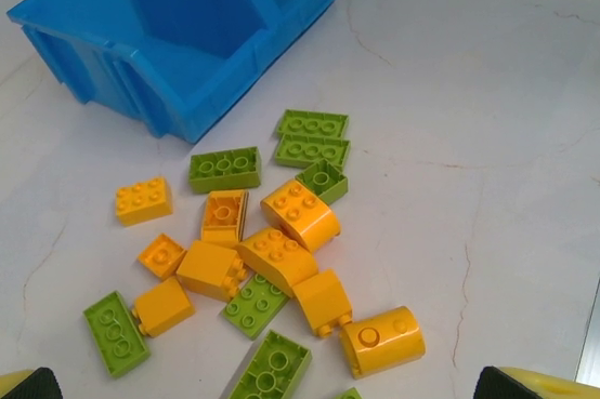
**Please give distance of the yellow brick located at (145,200) from the orange-yellow brick located at (292,210).**
Looks like 144 mm.

**I'm about to grab the yellow brick located at (145,200). How wide is it?**
Around 50 mm, I'd say.

**What's the minimum gripper opening that fits around the orange-yellow brick located at (292,210)?**
34 mm or so.

**How far away from the viewer does the orange-yellow brick located at (292,210) sit?**
It's about 320 mm away.

**How long is the orange-yellow brick located at (292,210) in actual size?**
Somewhere around 57 mm.

**Depth of the yellow brick located at (145,200) from the viewer?**
I'd estimate 385 mm.

